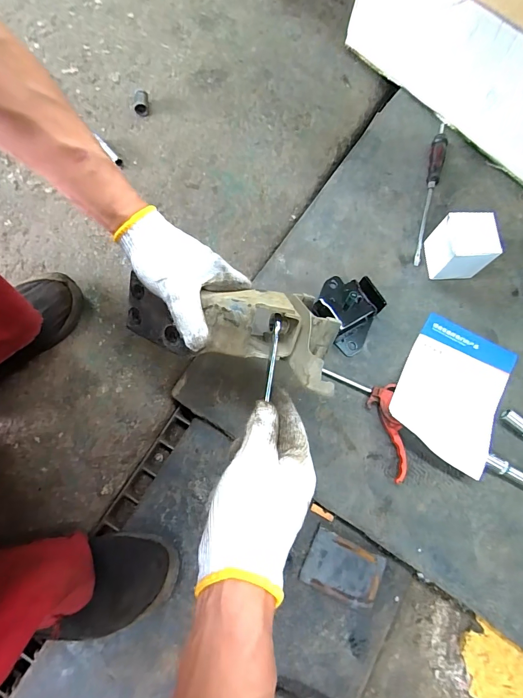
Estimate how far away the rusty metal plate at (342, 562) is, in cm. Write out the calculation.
Edges: (308, 552), (379, 586)
Actual span across the view ≈ 10.4 cm
Span in pixels = √((379 - 308)² + (586 - 552)²) = 79 px
Focal length ≈ 360 px
Depth = focal length × actual span / span in pixels = 360 × 10.4 / 79 = 47.4 cm
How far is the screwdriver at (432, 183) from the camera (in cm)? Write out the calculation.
Edges: (442, 122), (419, 265)
Actual span across the view ≈ 24.7 cm
Span in pixels = √((442 - 419)² + (265 - 122)²) = 145 px
Depth = focal length × actual span / span in pixels = 360 × 24.7 / 145 = 61.3 cm
